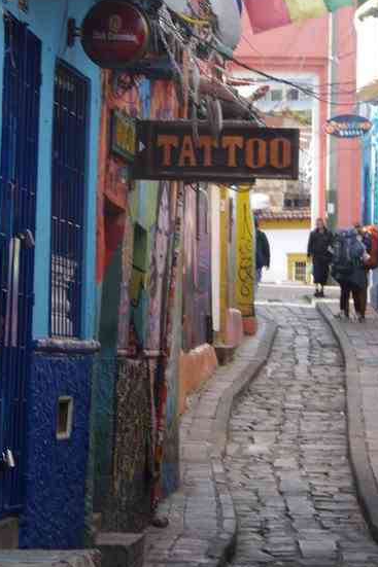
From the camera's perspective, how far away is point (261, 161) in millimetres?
11082

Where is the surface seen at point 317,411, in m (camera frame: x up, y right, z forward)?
(-1.68, 1.70, 20.15)

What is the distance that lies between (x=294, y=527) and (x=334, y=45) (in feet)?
77.0

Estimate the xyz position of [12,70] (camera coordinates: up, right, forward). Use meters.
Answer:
(1.26, -1.04, 8.98)

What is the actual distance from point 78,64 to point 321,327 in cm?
1830

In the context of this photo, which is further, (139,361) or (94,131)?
(139,361)

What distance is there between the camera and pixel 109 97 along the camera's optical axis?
11.6m

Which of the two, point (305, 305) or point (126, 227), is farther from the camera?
point (305, 305)

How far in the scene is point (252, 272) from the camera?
27441 mm

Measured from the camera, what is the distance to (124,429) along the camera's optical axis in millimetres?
12554

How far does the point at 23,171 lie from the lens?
921 cm

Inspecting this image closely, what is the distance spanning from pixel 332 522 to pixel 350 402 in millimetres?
5556

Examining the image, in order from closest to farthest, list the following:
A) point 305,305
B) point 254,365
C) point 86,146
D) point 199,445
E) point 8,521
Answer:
point 8,521 < point 86,146 < point 199,445 < point 254,365 < point 305,305

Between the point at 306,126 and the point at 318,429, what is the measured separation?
32468mm

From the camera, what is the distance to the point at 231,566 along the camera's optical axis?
486 inches

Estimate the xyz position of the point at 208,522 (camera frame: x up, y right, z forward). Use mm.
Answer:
(-2105, 175, 13593)

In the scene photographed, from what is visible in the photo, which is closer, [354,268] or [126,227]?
[126,227]

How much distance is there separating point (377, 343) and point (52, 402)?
50.5 ft

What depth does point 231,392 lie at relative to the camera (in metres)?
20.4

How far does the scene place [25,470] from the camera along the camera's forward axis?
9.45m

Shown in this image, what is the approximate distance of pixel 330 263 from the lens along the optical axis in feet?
102

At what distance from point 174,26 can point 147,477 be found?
414 centimetres

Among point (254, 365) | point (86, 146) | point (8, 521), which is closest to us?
point (8, 521)
